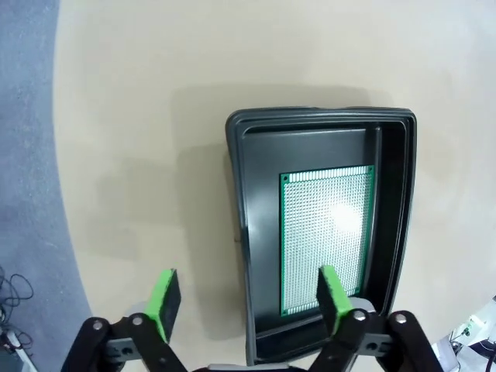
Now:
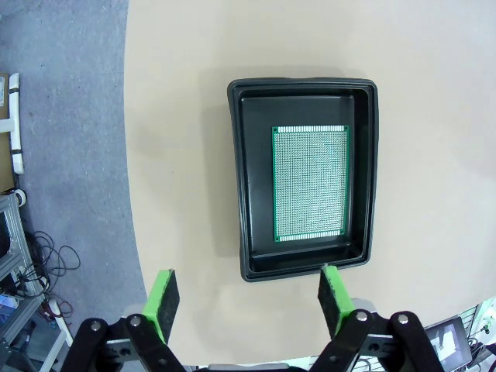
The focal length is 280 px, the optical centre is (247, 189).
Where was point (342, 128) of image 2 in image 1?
[364, 169]
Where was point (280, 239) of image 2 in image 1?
[288, 312]
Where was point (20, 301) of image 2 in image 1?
out of view
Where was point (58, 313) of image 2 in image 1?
[18, 345]
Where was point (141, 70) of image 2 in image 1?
[81, 93]
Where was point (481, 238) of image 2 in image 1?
[477, 259]
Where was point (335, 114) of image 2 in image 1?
[357, 152]
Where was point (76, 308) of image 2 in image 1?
[35, 338]
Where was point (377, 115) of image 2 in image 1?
[412, 154]
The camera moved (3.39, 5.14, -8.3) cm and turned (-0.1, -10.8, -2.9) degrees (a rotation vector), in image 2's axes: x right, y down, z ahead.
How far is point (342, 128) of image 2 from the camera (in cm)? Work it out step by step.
In image 1: (364, 169)
Lens distortion: too large to triangulate
Estimated depth: about 26.8 cm
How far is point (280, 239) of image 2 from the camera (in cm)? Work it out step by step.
In image 1: (288, 312)
Lens distortion: too large to triangulate
Estimated depth: about 29.5 cm
